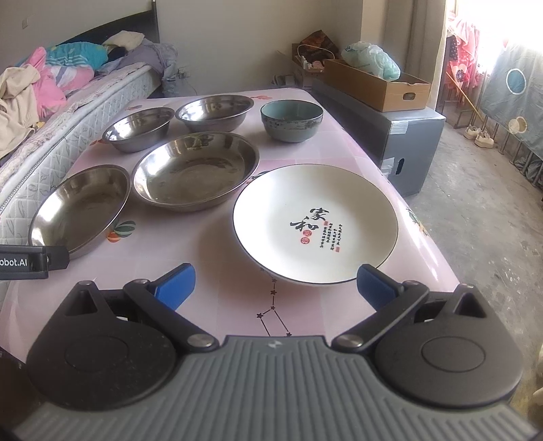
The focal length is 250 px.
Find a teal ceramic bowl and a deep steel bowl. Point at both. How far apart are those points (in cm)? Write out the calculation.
Teal ceramic bowl: at (295, 123), depth ≈ 40.4 cm
Deep steel bowl: at (217, 111), depth ≈ 53.3 cm
Gap in the image plane ≈ 18.0 cm
Depth gap = 53.3 − 40.4 = 12.9 cm
Total distance = √(gap in the image plane² + depth gap²) = √(18.0² + 12.9²) = 22.1 cm
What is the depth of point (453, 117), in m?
1.830
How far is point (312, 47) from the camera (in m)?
1.540
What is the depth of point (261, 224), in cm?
28.8
